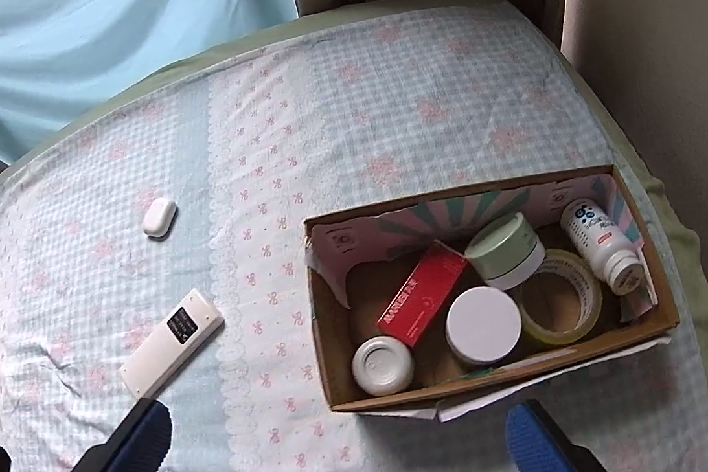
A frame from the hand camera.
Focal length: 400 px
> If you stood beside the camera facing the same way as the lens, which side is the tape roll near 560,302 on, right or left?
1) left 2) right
2)
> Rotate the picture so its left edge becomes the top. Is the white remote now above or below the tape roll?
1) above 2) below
1)
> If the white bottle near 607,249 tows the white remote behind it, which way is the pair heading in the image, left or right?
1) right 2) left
1)
